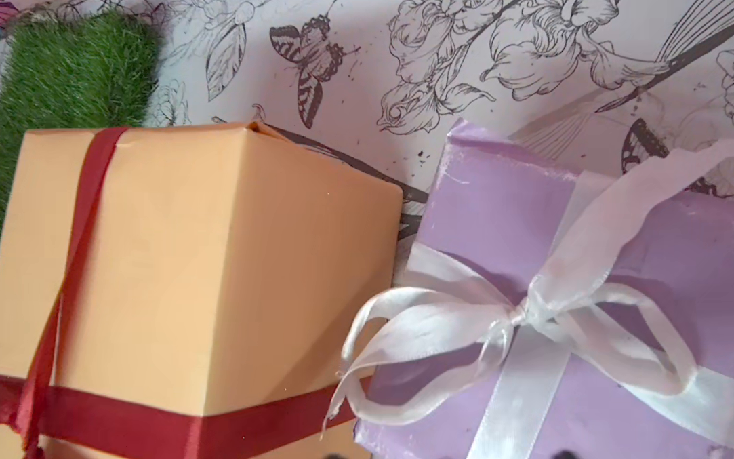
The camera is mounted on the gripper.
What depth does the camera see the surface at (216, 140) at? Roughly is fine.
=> Approximately 0.20 m
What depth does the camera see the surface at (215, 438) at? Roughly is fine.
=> Approximately 0.19 m
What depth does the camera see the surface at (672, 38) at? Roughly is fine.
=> Approximately 0.22 m
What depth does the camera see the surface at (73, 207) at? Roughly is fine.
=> Approximately 0.24 m
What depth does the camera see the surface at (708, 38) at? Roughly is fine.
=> Approximately 0.21 m
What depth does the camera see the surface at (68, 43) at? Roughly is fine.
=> Approximately 0.50 m
